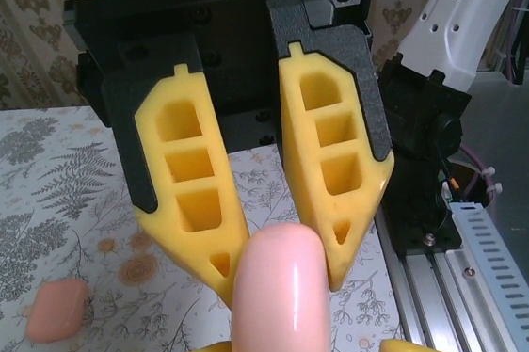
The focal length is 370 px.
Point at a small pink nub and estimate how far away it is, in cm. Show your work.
Pixel: (57, 309)
Endpoints: (50, 342), (63, 279)
Apparent size = √((63 − 50)² + (342 − 279)²) = 64 px
Actual size ≈ 5.7 cm
Depth = focal length × actual size / apparent size = 370 × 5.7 / 64 = 33.0 cm
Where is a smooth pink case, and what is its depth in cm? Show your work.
Pixel: (280, 301)
Endpoints: (232, 329), (329, 325)
Apparent size = √((329 − 232)² + (329 − 325)²) = 97 px
Actual size ≈ 2.1 cm
Depth = focal length × actual size / apparent size = 370 × 2.1 / 97 = 8.0 cm
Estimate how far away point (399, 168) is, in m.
0.39
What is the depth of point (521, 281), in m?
0.36
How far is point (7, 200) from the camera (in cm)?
45.4
